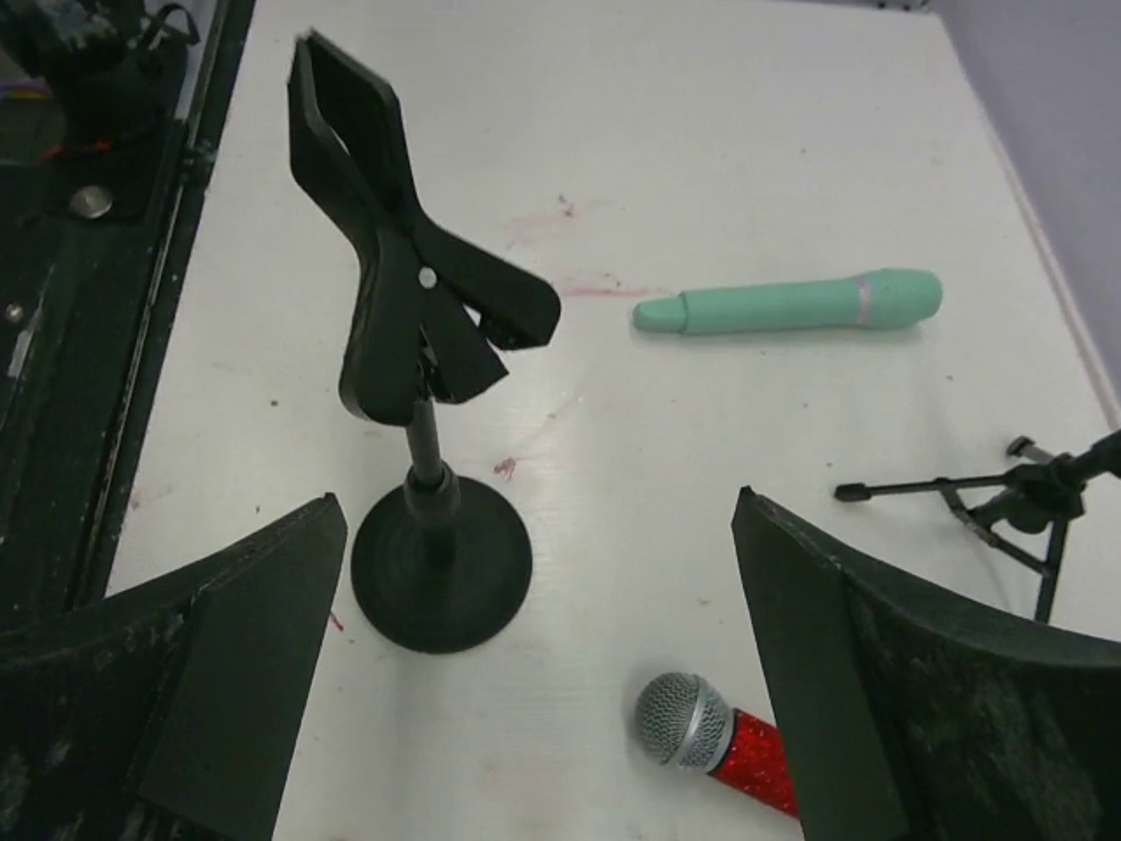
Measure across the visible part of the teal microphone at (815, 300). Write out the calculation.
Actual span ≈ 23.2 cm
Edges: (637, 306), (940, 297)
Span in the image = √((940 − 637)² + (306 − 297)²) = 303 px
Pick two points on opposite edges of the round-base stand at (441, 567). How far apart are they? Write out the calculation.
Actual span ≈ 10.8 cm
Edges: (352, 581), (532, 554)
Span in the image = √((532 − 352)² + (581 − 554)²) = 182 px
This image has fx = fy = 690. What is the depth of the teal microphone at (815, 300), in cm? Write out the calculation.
Depth = focal length × actual span ÷ span in the image = 690 × 23.2 ÷ 303 = 52.8 cm
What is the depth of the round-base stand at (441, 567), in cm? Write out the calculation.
Depth = focal length × actual span ÷ span in the image = 690 × 10.8 ÷ 182 = 40.9 cm
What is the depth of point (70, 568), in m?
0.402
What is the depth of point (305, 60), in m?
0.133
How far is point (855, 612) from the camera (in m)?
0.088
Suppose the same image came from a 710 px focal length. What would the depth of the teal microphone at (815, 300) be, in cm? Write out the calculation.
Depth = focal length × actual span ÷ span in the image = 710 × 23.2 ÷ 303 = 54.4 cm
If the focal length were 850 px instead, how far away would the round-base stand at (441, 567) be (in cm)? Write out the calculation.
Depth = focal length × actual span ÷ span in the image = 850 × 10.8 ÷ 182 = 50.4 cm
